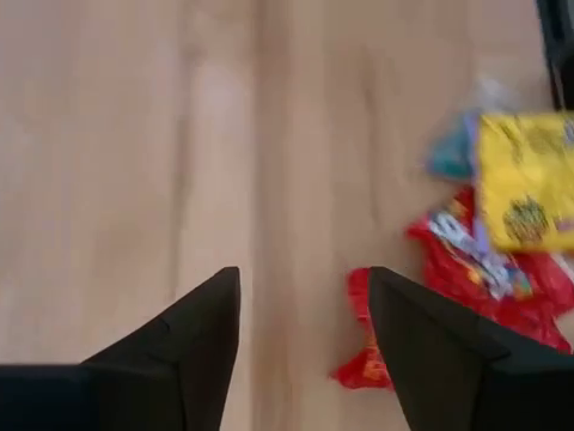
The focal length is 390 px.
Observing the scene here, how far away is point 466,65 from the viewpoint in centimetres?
24.7

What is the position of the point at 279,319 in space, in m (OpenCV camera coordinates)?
(-0.004, 0.057, 0.211)

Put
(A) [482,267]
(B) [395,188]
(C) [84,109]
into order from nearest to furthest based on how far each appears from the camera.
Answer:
(A) [482,267] → (B) [395,188] → (C) [84,109]

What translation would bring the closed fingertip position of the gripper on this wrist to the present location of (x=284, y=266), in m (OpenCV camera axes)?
(-0.008, 0.008, 0.109)

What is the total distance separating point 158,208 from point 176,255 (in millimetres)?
31

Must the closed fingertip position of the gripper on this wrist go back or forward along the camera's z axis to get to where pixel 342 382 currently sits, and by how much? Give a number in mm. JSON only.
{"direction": "forward", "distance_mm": 86}

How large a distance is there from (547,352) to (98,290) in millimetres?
217

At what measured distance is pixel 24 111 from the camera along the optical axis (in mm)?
250

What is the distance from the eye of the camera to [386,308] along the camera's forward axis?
0.095 metres

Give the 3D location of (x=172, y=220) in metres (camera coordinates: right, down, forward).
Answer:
(-0.068, 0.003, 0.228)

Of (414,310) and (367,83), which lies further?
(367,83)

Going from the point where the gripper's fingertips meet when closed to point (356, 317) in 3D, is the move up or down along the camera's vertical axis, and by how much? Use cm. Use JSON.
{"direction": "down", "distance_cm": 3.0}

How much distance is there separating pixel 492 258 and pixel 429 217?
37 mm

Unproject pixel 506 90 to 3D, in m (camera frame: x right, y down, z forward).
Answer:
(0.134, -0.077, 0.241)

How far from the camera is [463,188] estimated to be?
0.223 metres

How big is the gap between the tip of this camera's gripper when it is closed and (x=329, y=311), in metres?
0.108

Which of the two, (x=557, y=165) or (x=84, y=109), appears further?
(x=84, y=109)

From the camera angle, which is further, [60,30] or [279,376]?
[60,30]

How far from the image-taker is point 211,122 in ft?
0.797

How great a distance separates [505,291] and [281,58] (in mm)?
190

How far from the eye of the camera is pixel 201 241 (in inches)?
8.81

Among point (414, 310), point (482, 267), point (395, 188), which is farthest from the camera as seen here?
point (395, 188)

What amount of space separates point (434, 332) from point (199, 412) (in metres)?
0.046

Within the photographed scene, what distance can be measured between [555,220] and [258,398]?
0.581ft

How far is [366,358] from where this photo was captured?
18.0cm

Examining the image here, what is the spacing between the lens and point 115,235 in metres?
0.226

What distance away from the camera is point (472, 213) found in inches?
8.31
